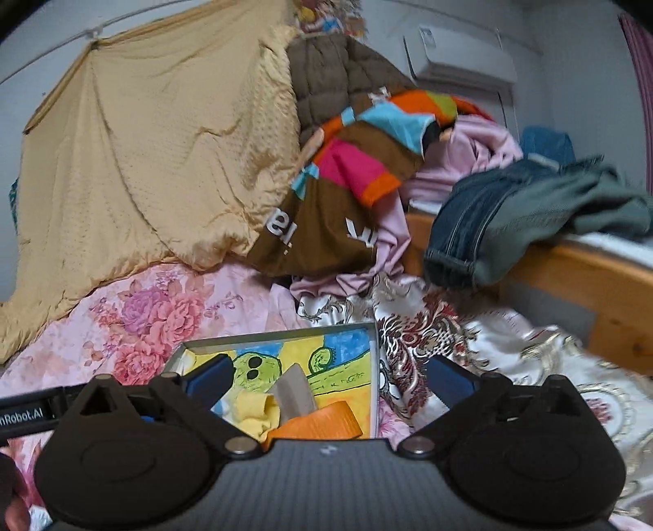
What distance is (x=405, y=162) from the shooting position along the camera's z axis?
0.488 metres

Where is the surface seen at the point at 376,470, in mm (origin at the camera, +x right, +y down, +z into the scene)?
(9, 35, 48)

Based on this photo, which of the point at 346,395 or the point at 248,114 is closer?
the point at 346,395

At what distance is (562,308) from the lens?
0.261 meters

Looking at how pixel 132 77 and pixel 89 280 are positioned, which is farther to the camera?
pixel 132 77

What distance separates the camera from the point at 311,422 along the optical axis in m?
0.262

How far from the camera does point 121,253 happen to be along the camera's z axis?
2.184 feet

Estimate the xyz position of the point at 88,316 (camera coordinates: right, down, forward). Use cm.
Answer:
(-60.2, 8.3, 57.4)

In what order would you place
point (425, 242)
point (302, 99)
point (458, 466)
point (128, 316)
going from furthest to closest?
point (302, 99)
point (128, 316)
point (425, 242)
point (458, 466)

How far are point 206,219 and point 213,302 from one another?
25.0 cm

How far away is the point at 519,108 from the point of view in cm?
157.3

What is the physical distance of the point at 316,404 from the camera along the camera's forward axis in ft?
1.039

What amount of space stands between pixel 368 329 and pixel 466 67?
1.541m

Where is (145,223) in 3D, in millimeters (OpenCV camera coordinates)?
(-534, -174, 744)

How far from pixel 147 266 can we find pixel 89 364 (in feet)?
0.994

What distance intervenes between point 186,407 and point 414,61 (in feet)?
5.442

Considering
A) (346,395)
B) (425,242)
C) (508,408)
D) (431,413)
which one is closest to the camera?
(508,408)

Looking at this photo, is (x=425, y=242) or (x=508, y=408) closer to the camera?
(x=508, y=408)

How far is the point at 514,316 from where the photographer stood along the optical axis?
0.999ft

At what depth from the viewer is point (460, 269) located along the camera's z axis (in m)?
0.316

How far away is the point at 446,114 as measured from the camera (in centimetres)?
52.2

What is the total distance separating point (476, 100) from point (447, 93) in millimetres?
250

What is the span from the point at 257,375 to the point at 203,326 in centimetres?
23.8
